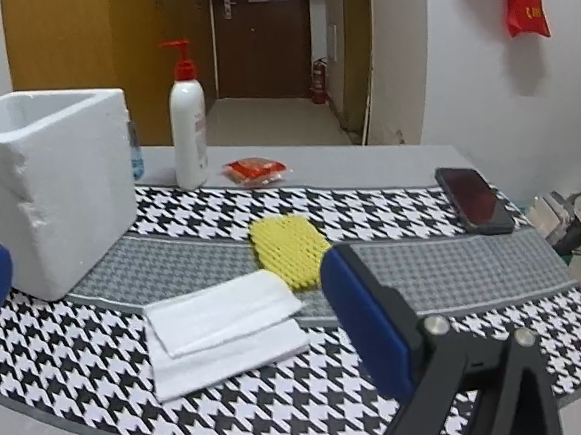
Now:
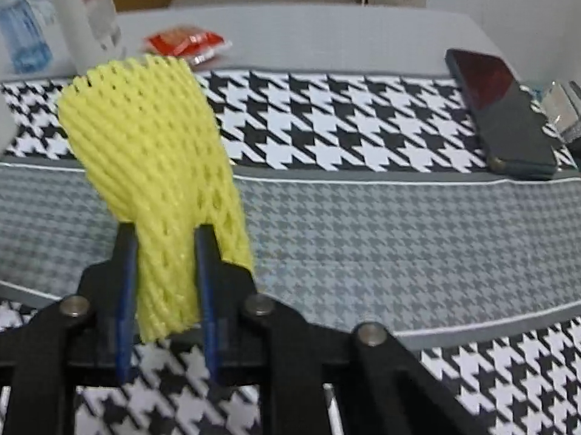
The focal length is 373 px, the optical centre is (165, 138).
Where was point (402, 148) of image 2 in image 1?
[409, 226]
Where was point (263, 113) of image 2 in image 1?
[319, 212]
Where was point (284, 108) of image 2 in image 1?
[332, 209]
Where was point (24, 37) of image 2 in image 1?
[133, 152]
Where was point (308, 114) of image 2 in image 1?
[347, 212]
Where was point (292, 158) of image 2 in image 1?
[343, 235]
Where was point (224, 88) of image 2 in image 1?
[289, 199]
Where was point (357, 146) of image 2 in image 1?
[381, 227]
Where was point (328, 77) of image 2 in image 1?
[356, 191]
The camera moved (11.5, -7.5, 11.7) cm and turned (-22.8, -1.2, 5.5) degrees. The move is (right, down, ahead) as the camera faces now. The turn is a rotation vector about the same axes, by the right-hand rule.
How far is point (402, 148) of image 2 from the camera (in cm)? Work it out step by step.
In image 1: (409, 226)
Lens distortion: too large to triangulate
Depth by eye ≈ 23.2 cm
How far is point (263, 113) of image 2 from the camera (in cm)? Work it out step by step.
In image 1: (319, 212)
Lens distortion: too large to triangulate
Depth by eye ≈ 28.8 cm
